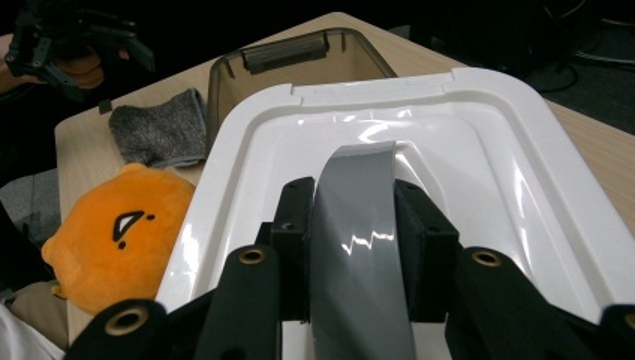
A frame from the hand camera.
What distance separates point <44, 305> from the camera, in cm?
40.5 cm
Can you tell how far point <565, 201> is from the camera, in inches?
4.3 in
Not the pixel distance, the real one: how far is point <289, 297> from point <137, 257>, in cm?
19.7 cm
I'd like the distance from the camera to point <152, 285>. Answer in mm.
231 mm
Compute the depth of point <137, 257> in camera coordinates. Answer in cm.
22.8 cm
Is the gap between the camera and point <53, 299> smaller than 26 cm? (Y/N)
N
